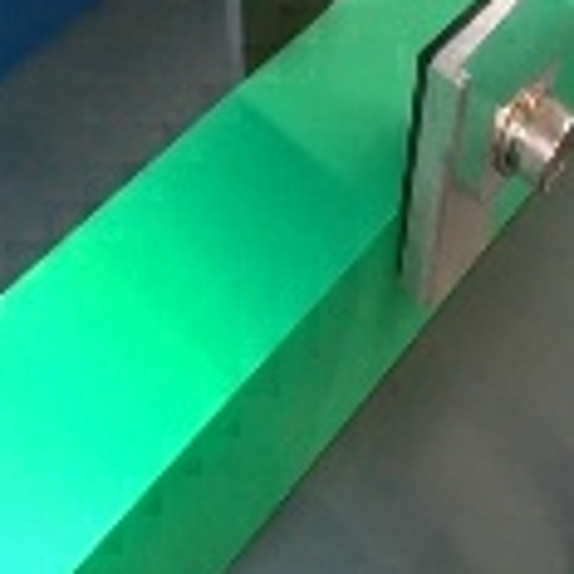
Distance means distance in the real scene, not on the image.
### Distance, the point at 56,100 to the point at 262,277? Round it. Say it as you would aloud.
Ten centimetres.

### Tell me the distance between the point at 134,134 and the point at 76,208. Round it. Say it as you would aloud.
Two centimetres.

### From where this photo was taken, how far away is the point at 404,233? Round it. Say it as you would aloud.
Fourteen centimetres.

### How much distance separates the camera from the point at 262,277? Round it. Say it as you would aloud.
Thirteen centimetres.

### Depth estimate for the point at 134,134, please. Round it. Say it as you would aloud.
Nineteen centimetres.

### Distance of the point at 169,522 relative to the point at 404,233? Round it. Say it as you would aloud.
Six centimetres.

### Is the point at 76,208 farther from the camera than the point at 169,522, or is it the other way around?
The point at 76,208.

### Is the point at 56,100 less than 9 centimetres out from the lens? Reply YES or NO.
NO.

